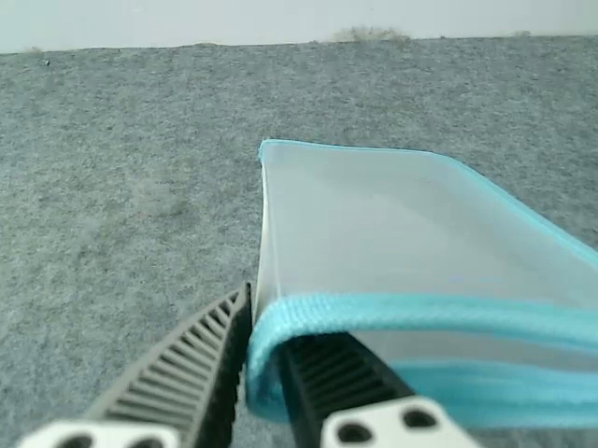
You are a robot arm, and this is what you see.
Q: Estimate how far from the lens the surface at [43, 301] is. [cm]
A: 23.4 cm
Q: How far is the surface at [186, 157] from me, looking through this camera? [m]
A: 0.309 m
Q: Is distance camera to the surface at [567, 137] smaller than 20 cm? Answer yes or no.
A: No
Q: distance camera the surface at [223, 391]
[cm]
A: 9.2 cm
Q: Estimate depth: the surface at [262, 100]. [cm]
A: 35.3 cm
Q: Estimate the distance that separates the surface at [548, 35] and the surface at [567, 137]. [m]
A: 0.155 m
